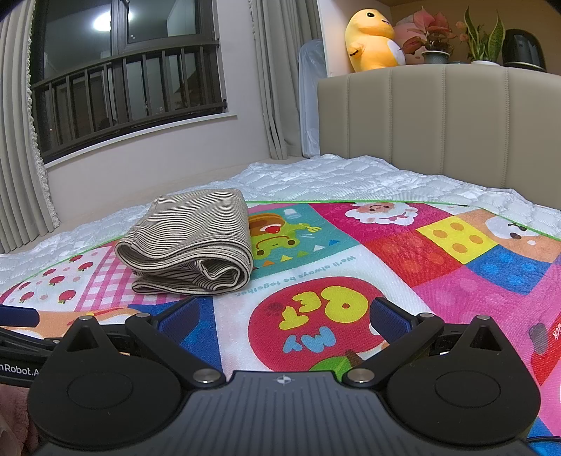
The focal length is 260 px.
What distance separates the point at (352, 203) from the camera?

0.461m

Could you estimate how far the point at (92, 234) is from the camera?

0.506m

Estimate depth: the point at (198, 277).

0.278m

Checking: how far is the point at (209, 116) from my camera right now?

1.496m

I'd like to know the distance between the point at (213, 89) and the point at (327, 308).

1.720m

